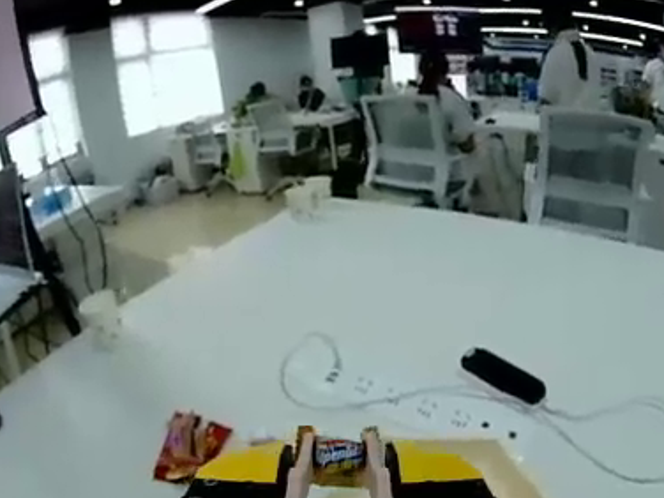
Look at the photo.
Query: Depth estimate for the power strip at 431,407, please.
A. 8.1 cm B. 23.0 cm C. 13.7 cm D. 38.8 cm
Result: D
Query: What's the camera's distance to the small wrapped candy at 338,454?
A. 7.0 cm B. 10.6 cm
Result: B
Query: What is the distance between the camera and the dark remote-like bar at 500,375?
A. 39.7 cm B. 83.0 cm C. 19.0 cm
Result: A
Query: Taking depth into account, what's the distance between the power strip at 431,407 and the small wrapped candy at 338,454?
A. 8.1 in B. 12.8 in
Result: B
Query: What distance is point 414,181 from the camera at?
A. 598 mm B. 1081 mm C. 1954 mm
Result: C
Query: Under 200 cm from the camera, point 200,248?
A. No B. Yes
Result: A
